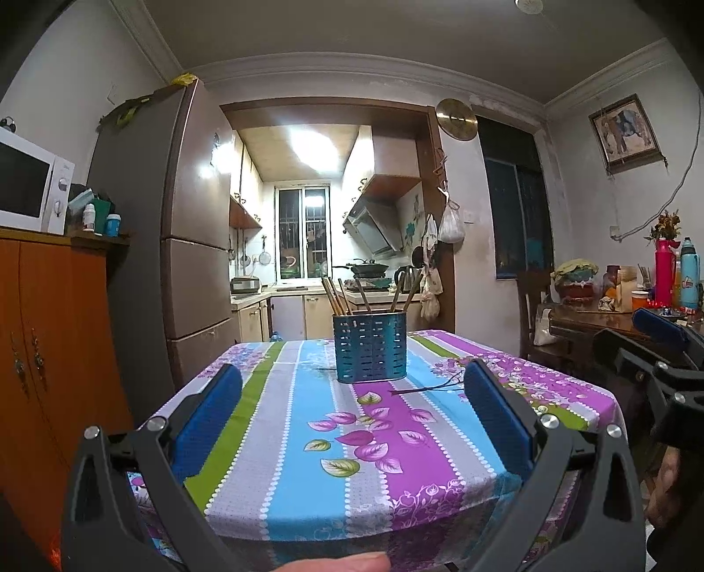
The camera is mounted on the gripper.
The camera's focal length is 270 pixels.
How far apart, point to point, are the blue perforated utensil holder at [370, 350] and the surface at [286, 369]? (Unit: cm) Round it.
It comes to 22 centimeters.
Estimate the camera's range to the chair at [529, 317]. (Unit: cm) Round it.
Maybe 166 centimeters.
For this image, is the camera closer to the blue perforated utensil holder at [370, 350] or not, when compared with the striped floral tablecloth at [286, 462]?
nope
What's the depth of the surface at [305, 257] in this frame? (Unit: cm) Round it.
Depth: 374 centimeters.
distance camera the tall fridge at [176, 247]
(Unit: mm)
The camera is 777 millimeters from the tall fridge at [176, 247].
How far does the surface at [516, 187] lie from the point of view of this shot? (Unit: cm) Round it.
178 centimeters.
